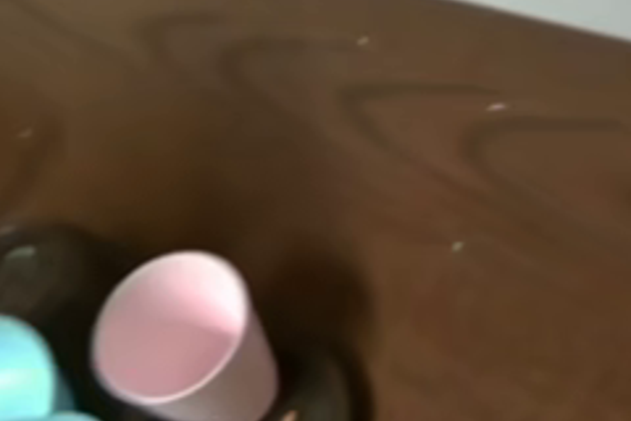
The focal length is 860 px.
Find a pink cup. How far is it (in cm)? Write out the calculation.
Pixel: (182, 359)
Endpoints: (160, 417), (229, 264)
Apparent size = sqrt((229 - 160)^2 + (417 - 264)^2) = 168 px
True size ≈ 7.6 cm
Distance from the camera = focal length * true size / apparent size = 860 * 7.6 / 168 = 38.9 cm
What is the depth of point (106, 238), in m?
0.565
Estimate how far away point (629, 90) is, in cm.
51.8
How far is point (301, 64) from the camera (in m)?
0.612
